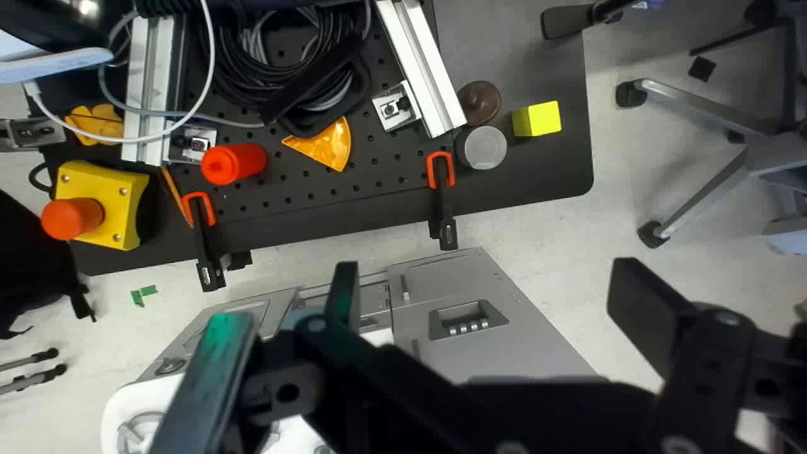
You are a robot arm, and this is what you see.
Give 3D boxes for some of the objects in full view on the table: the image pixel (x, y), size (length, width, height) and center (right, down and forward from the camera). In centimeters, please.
red cylinder: [220, 165]; [3.7, 3.3, 9.4]; [-16.2, -6.6, 45.6] cm
yellow cube: [540, 119]; [3.9, 3.1, 4.7]; [13.7, -11.4, 48.8] cm
brown round lid: [480, 101]; [4.3, 4.1, 1.8]; [8.2, -13.3, 49.4] cm

